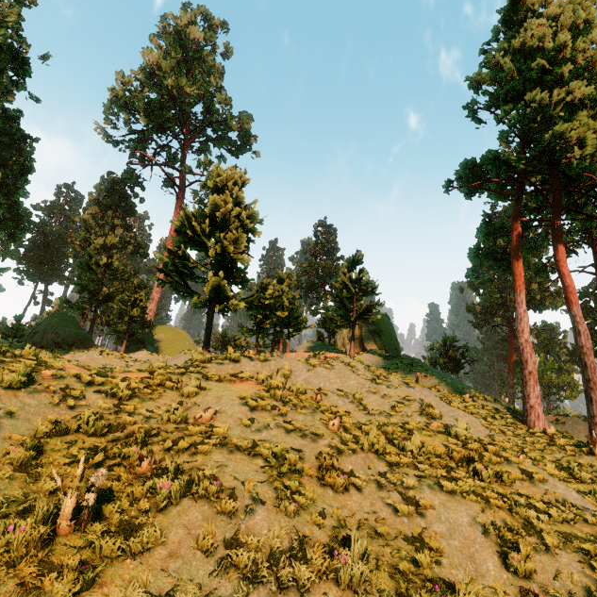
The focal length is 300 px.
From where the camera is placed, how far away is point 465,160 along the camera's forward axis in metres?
17.7

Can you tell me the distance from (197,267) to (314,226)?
4336cm

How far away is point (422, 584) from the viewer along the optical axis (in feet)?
13.5

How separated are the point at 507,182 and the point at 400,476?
18.7 m

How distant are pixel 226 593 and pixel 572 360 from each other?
7315 centimetres

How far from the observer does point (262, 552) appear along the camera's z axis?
384 centimetres

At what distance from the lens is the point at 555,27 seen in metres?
15.1

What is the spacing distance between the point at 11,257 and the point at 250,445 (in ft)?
232

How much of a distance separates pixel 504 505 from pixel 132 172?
188 ft

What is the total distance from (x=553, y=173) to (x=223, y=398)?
20441 millimetres

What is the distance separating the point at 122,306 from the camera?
33.6 meters

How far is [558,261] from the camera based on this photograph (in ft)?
48.4

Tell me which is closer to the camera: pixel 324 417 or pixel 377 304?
pixel 324 417

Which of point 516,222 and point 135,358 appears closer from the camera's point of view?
point 516,222

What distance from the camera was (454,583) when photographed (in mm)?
4051

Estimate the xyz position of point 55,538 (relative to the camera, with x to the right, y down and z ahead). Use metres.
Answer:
(-2.78, 2.74, 3.47)

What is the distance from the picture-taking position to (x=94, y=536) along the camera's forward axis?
11.6ft

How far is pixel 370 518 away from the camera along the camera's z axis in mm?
5046

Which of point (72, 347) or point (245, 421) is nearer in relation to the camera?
point (245, 421)

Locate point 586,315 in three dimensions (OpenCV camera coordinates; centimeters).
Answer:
(5209, 304, 5449)

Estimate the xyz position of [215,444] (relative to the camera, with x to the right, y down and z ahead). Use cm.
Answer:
(-152, 267, 554)

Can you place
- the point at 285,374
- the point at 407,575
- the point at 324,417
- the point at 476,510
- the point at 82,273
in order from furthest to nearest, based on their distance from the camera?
1. the point at 82,273
2. the point at 285,374
3. the point at 324,417
4. the point at 476,510
5. the point at 407,575

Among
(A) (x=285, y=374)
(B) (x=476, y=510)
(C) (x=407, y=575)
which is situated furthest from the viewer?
(A) (x=285, y=374)
